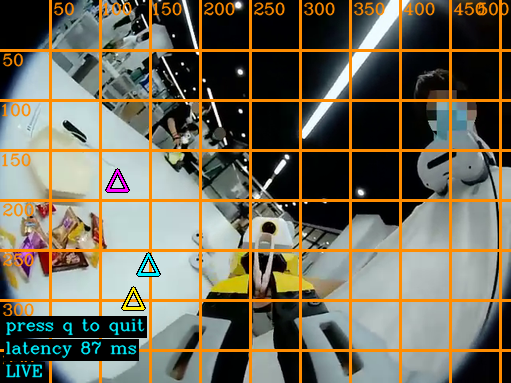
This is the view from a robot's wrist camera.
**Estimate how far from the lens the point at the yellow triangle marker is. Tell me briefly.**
Maybe 19.8 cm.

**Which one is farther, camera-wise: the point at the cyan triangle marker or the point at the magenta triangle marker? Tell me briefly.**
The point at the magenta triangle marker is more distant.

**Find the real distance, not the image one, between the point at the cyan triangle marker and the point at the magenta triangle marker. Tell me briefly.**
~30.3 cm

